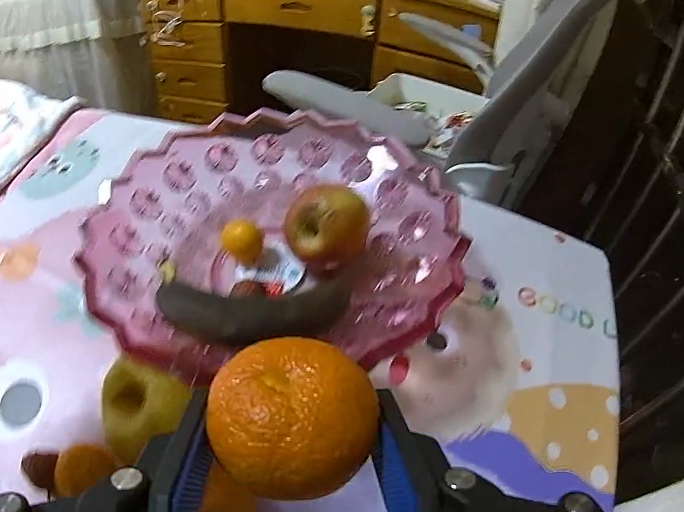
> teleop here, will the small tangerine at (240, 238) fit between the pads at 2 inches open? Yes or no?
Yes
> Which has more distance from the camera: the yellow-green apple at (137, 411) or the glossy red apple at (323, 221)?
glossy red apple
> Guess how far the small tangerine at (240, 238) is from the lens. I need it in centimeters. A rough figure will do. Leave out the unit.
32
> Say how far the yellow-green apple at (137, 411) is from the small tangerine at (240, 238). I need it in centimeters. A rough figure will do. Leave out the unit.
16
